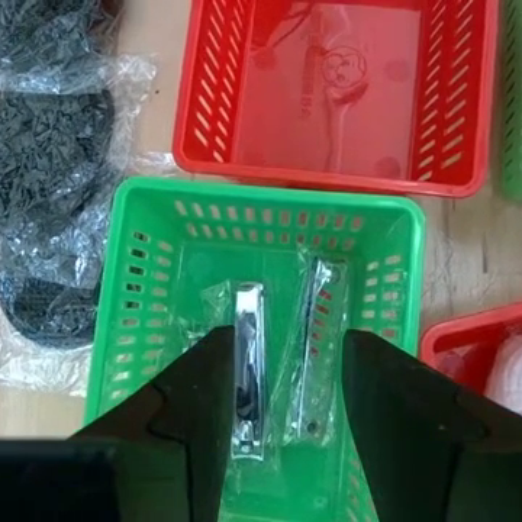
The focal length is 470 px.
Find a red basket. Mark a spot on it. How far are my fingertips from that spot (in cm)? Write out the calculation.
Where the fingertips would meet: at (289, 343), depth ≈ 10.9 cm
Red basket: at (335, 94), depth ≈ 23.0 cm
Ahead = object depth - fingertip depth = 23.0 - 10.9 = 12.1 cm
Right of the fingertips ≈ 3.5 cm
Down from the fingertips ≈ -10.1 cm
Distance = √(ahead² + right² + down²) = √(12.1² + 3.5² + (-10.1)²) = 16.1 cm
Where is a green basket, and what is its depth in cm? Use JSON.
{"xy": [203, 234], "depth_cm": 21.4}
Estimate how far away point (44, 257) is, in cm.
22.1
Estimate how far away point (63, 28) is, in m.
0.233
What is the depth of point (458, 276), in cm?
21.7
